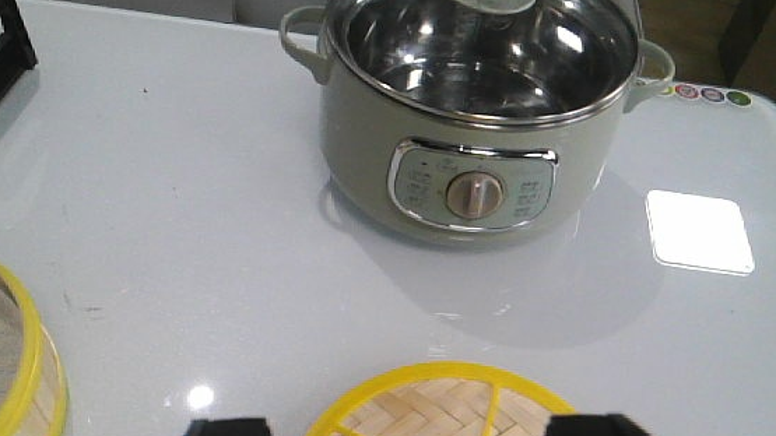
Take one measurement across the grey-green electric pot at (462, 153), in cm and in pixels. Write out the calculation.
True size ≈ 24.8 cm
Opposite edges: (322, 104), (636, 104)
Size in pixels = 636 − 322 = 314 px
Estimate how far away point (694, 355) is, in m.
0.529
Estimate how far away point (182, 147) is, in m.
0.629
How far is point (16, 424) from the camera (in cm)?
38.5
